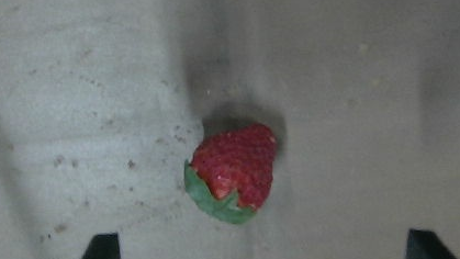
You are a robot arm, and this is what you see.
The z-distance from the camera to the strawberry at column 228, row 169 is 171 mm.
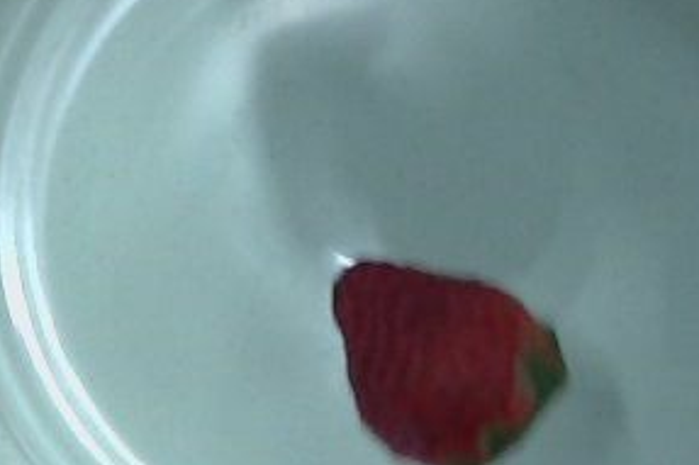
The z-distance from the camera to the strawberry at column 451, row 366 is 180 mm.
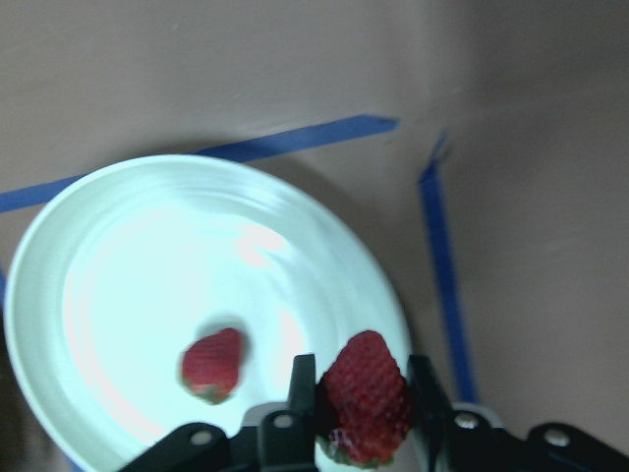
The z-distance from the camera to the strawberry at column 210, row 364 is 224 mm.
